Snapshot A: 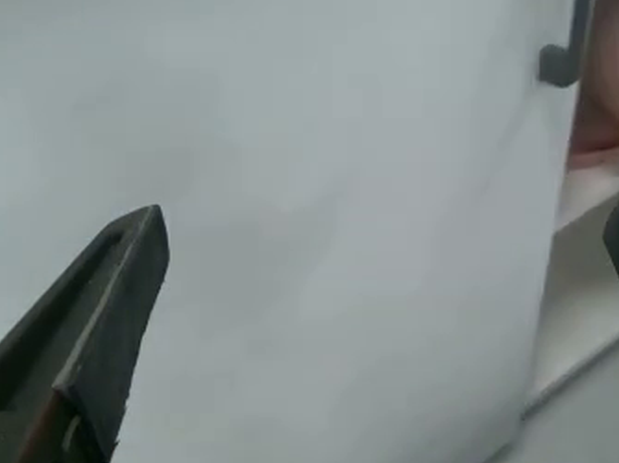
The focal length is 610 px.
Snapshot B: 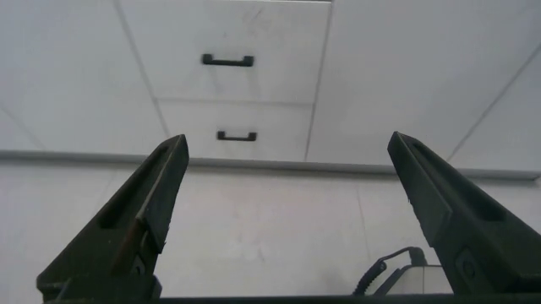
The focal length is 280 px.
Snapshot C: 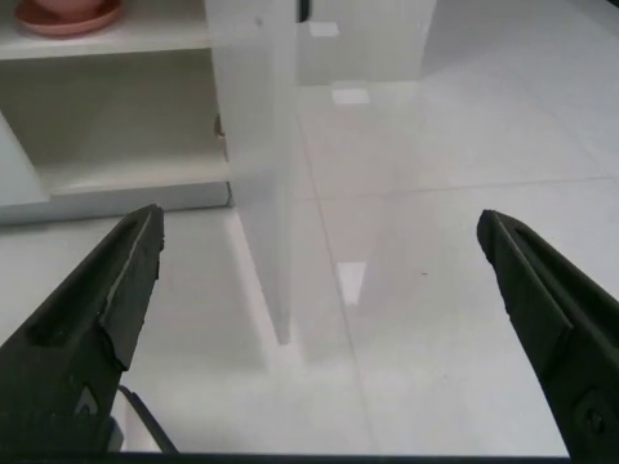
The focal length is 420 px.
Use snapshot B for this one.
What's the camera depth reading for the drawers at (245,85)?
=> 60.0 centimetres
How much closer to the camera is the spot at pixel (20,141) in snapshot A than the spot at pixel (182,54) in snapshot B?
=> 33.7 centimetres
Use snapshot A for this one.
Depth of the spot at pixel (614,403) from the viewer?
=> 82.7 centimetres
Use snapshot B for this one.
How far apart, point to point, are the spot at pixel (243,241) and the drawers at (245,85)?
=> 42.0 centimetres
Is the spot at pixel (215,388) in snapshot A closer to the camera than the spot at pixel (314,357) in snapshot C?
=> yes
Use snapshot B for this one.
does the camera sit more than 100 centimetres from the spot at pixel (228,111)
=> no
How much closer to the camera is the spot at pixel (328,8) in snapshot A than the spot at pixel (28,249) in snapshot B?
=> 48.7 centimetres
